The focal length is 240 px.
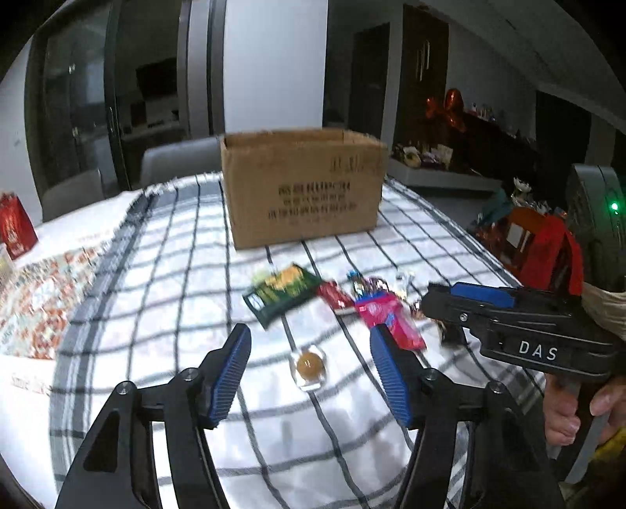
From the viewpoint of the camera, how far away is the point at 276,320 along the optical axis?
0.841 feet

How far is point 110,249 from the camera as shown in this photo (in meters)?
0.349

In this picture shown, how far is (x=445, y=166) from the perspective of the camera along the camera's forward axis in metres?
2.257

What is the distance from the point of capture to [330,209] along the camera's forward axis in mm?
349

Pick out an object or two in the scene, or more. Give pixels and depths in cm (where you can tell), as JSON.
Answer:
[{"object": "cardboard box", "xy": [303, 188], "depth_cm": 31.3}, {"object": "round clear-wrapped candy", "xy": [309, 364]}]

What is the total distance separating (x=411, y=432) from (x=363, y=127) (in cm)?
342.5

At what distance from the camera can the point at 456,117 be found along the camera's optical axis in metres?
1.920

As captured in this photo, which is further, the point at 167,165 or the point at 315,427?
the point at 167,165

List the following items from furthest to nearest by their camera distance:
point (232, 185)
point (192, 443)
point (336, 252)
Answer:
point (336, 252)
point (232, 185)
point (192, 443)

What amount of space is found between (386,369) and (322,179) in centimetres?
27.3

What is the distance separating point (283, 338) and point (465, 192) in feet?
11.024

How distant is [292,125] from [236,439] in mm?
1518

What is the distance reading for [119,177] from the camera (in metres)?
1.180

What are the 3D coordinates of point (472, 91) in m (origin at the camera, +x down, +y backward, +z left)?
(-2.270, -1.937, -2.113)

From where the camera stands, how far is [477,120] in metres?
2.096

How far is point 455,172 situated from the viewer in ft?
7.479

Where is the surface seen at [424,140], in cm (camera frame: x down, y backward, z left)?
(-145.2, -228.6, -133.0)
